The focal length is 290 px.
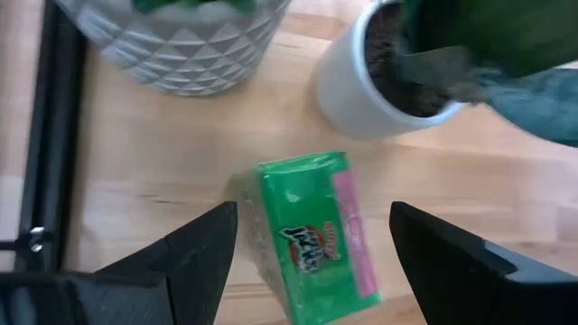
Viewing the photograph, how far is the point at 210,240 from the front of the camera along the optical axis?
7.7cm

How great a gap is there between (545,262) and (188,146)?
405 mm

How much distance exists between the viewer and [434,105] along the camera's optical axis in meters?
0.212

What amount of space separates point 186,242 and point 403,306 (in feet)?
0.887

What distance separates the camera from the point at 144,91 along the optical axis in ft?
0.732

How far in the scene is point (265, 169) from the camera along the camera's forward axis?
0.413ft

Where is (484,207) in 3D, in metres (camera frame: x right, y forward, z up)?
(0.208, 0.311, -0.045)

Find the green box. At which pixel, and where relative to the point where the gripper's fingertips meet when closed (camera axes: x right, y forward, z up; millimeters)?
(315, 239), offset (0, 14, -12)

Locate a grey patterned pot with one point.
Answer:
(172, 45)

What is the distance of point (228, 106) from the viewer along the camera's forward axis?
24.0 centimetres

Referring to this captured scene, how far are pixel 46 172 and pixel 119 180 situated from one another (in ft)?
0.140

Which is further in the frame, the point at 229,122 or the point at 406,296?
the point at 406,296

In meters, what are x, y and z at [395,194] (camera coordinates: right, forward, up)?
(0.100, 0.281, -0.028)

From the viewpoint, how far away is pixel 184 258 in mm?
63

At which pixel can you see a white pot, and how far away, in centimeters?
(379, 86), 19.9 centimeters

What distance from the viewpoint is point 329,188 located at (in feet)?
0.413

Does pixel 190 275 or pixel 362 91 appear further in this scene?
pixel 362 91

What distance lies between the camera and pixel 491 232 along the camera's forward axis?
0.311 m

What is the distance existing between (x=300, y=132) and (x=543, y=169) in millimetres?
304

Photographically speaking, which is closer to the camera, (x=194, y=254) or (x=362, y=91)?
(x=194, y=254)
